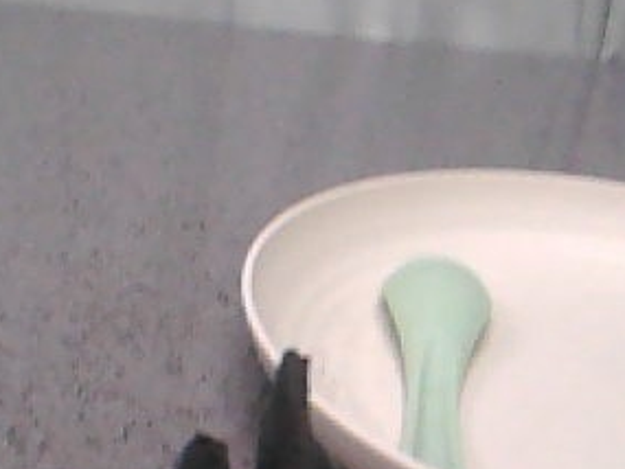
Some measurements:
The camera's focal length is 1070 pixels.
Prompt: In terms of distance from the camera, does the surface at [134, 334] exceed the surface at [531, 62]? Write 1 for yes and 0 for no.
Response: 0

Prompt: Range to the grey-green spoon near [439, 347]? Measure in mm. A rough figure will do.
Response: 313

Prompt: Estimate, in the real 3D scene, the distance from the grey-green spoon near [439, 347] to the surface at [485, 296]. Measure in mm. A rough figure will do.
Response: 40

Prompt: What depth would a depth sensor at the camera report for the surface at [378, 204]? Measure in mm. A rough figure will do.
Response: 382

